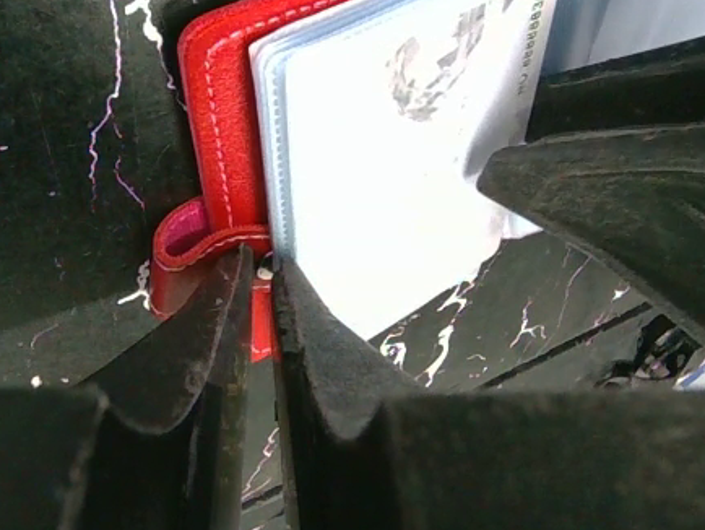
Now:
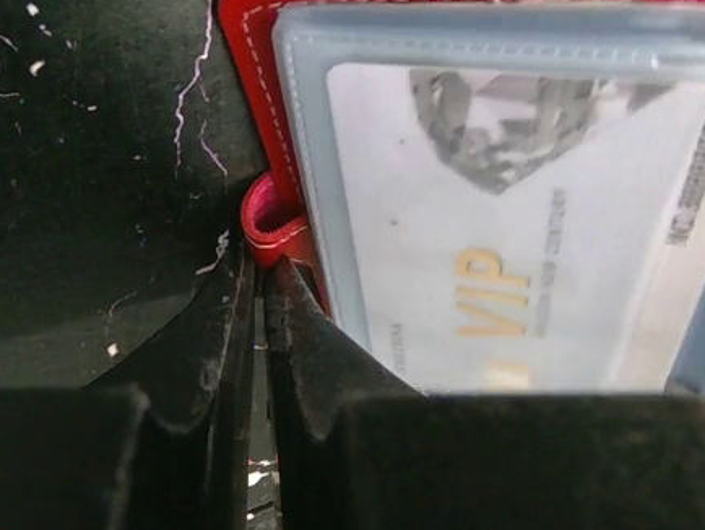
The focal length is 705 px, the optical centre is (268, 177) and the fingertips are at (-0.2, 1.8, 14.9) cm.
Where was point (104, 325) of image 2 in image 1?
[27, 358]
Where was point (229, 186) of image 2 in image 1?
[147, 217]
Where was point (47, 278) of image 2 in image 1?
out of view
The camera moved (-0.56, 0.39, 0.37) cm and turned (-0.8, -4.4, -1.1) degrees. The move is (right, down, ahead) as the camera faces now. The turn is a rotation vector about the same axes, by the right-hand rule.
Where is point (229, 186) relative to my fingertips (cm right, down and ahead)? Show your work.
Match in image 1: (147, 217)
Lens distortion: small
Corrected for the turn = (147, 217) rotated by (0.8, 4.4, 1.1) degrees = (202, 205)
Parallax in x = 202 - 229 = -27 px
Pixels from centre = 202 - 268 = -66 px
Depth = (focal length × move right - pixels from centre × move ahead) / parallax = (705 × (-0.56) - (-66) × 0.37) / (-27) = (-394.8 - (-24.42)) / (-27) = -370.38 / (-27) = 13.7 cm
Right of the camera = (x - centre x) × depth / focal length = (229 - 268) × 13.7 / 705 = -0.8 cm
Down from the camera = (y - centre y) × depth / focal length = (186 - 177) × 13.7 / 705 = 0.2 cm
From the fingertips = (right, down, depth) - fingertips = (-0.8, 0.2, 13.7) - (-0.2, 1.8, 14.9) = (-0.6, -1.6, -1.2) cm
Would the fingertips close on that exact spot? no
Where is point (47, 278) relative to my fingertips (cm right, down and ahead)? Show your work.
Match in image 1: out of view, so can't triangulate
Depth ≈ 13.0 cm
Right of the camera = (x - centre x) × depth / focal length = (47 - 268) × 13.0 / 705 = -4.1 cm
Down from the camera = (y - centre y) × depth / focal length = (278 - 177) × 13.0 / 705 = 1.9 cm
From the fingertips = (right, down, depth) - fingertips = (-4.1, 1.9, 13.0) - (-0.2, 1.8, 14.9) = (-3.9, 0.1, -1.9) cm
Would the fingertips close on that exact spot? maybe
